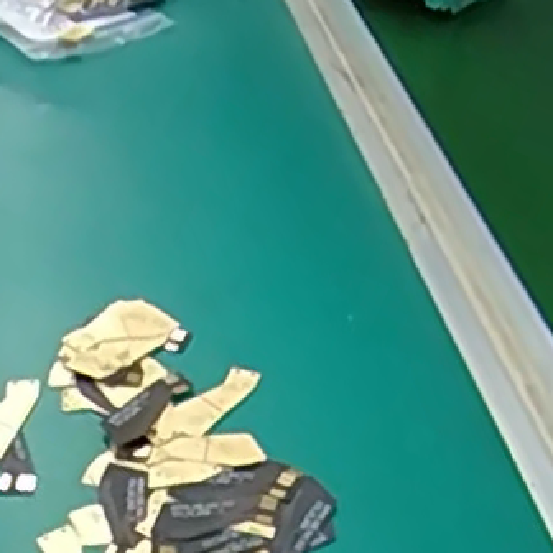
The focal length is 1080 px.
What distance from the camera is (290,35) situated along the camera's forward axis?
0.57 metres

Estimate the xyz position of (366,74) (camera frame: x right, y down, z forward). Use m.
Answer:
(0.044, -0.097, 0.531)

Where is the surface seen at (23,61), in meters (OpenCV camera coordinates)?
(-0.119, -0.101, 0.536)

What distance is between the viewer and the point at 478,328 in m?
0.39

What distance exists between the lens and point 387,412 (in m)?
0.35

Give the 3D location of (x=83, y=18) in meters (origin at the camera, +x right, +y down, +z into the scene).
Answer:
(-0.095, -0.126, 0.558)

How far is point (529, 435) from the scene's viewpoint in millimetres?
343

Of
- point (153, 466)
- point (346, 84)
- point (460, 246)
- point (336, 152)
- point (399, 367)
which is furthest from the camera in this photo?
point (346, 84)

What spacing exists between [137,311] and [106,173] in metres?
0.11

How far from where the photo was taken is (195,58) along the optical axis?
0.55 m

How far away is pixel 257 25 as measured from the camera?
576 millimetres

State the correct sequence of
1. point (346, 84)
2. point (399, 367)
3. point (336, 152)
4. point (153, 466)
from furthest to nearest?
point (346, 84) > point (336, 152) > point (399, 367) > point (153, 466)

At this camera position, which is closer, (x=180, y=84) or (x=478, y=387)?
(x=478, y=387)

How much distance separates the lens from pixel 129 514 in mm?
312

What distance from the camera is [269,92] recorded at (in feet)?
1.71

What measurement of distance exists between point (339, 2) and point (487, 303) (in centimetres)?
26.3

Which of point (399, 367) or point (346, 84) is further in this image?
point (346, 84)

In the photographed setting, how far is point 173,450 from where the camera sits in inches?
13.16

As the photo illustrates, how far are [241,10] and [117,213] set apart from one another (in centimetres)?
18.0

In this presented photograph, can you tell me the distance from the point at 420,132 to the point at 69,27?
0.613 feet

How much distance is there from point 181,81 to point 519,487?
0.29 m

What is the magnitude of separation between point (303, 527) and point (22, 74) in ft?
1.00
